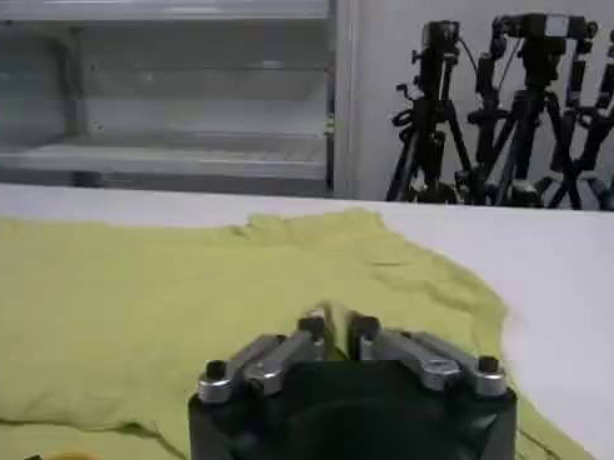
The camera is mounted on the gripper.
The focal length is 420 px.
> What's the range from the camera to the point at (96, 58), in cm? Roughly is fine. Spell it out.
One hundred forty-one centimetres
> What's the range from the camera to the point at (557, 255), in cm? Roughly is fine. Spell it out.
Forty centimetres
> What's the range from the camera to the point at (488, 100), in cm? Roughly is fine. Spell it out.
One hundred three centimetres
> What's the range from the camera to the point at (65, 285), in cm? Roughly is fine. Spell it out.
Thirty-six centimetres
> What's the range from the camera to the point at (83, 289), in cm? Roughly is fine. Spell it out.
Thirty-five centimetres
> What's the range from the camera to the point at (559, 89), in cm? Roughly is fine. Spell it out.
One hundred twenty-five centimetres
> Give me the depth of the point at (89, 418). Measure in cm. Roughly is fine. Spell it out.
Twenty-two centimetres
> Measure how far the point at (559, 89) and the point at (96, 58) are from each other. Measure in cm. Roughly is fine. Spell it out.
One hundred fifty centimetres
